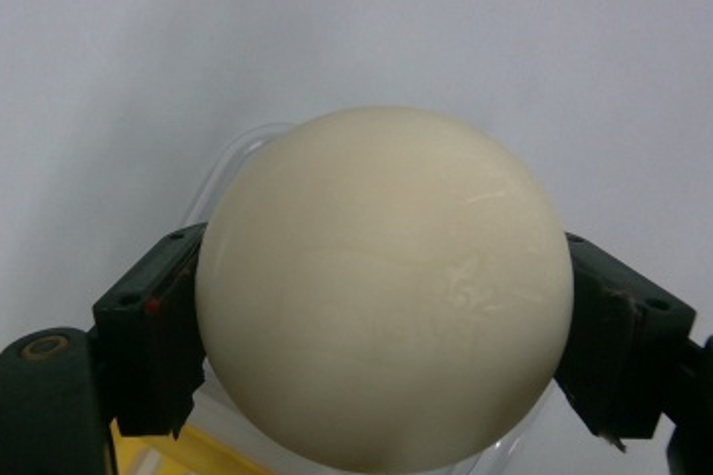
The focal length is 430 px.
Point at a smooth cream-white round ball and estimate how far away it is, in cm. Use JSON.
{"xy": [384, 291], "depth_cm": 6.7}
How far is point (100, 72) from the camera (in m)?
0.161
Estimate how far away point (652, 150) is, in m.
0.154
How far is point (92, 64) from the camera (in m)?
0.161
